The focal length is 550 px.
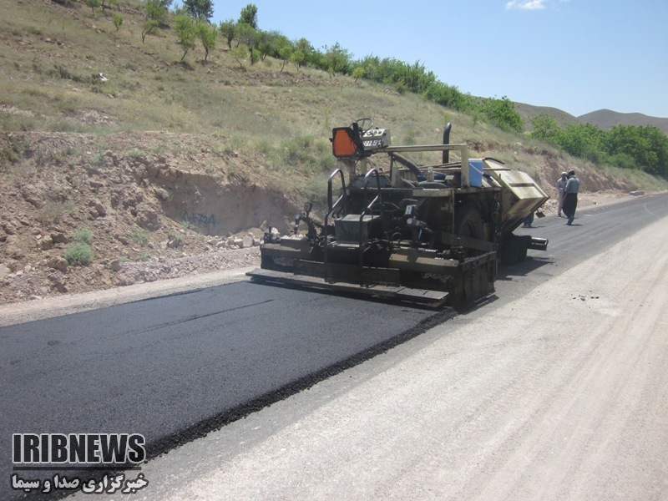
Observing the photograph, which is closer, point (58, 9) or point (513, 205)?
point (513, 205)

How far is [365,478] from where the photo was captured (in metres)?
3.32

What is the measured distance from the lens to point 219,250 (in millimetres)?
12133

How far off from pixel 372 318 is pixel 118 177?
778 cm

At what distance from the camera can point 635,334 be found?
6312 mm

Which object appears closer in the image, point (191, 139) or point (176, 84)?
point (191, 139)

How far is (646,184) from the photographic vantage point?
155 feet

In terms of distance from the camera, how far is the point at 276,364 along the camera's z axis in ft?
16.2

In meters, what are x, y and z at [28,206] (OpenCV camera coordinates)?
(-5.54, -0.80, 9.95)

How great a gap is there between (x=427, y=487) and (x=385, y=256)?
14.0ft

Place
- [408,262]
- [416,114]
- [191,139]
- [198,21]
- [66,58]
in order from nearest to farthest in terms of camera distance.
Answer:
[408,262] → [191,139] → [66,58] → [416,114] → [198,21]

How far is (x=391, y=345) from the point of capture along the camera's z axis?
5.64 meters

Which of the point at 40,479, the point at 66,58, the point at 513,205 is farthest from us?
the point at 66,58

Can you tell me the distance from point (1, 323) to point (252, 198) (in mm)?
8206

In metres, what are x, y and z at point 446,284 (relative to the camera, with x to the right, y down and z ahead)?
(1.42, 0.43, 6.93)

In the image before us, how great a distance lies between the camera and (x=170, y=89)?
26531 mm

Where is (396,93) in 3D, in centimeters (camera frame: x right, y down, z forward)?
(484, -1219, 4266)

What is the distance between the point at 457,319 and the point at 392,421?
295cm

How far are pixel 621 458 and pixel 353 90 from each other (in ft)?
116

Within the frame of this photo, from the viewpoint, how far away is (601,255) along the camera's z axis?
39.1 feet

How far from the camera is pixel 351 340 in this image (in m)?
5.67

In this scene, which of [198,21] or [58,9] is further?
[198,21]

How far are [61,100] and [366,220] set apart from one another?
44.3ft
